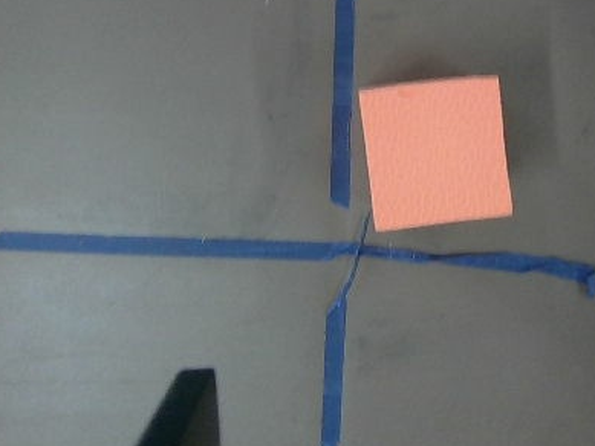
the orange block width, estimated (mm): 58
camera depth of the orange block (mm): 297
